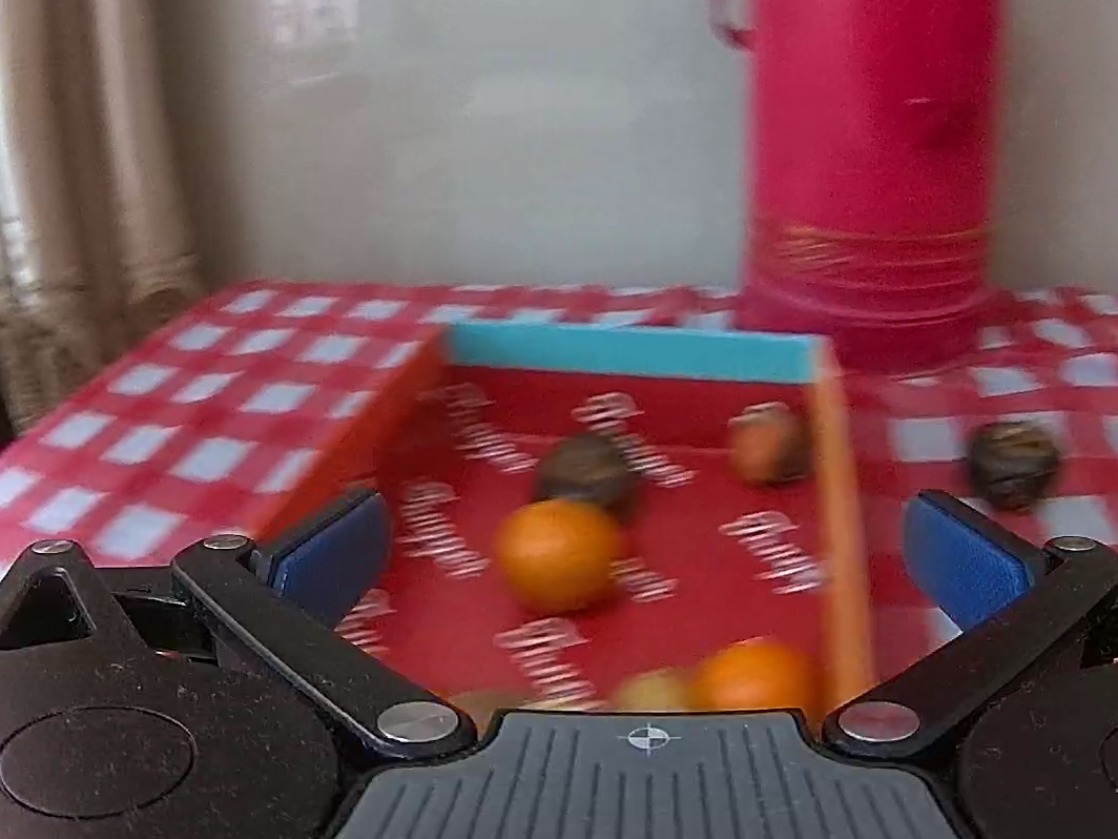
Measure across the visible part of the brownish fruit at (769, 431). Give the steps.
Actual size: about 3.4 cm
Endpoints: (769, 403), (769, 485)
Apparent size = 485 - 403 = 82 px
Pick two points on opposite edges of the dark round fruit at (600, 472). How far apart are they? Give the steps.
Actual size: about 3.9 cm
Endpoints: (540, 460), (638, 481)
Apparent size = sqrt((638 - 540)^2 + (481 - 460)^2) = 100 px
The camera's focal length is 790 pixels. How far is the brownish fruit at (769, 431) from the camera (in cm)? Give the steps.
Distance = focal length * actual size / apparent size = 790 * 3.4 / 82 = 32.8 cm
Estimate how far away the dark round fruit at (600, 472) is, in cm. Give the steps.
Distance = focal length * actual size / apparent size = 790 * 3.9 / 100 = 30.8 cm
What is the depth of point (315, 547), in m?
0.10
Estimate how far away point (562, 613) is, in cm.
25.3
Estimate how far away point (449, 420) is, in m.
0.34
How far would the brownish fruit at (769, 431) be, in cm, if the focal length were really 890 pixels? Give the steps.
Distance = focal length * actual size / apparent size = 890 * 3.4 / 82 = 36.9 cm
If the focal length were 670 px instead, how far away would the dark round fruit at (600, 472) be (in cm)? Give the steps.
Distance = focal length * actual size / apparent size = 670 * 3.9 / 100 = 26.1 cm
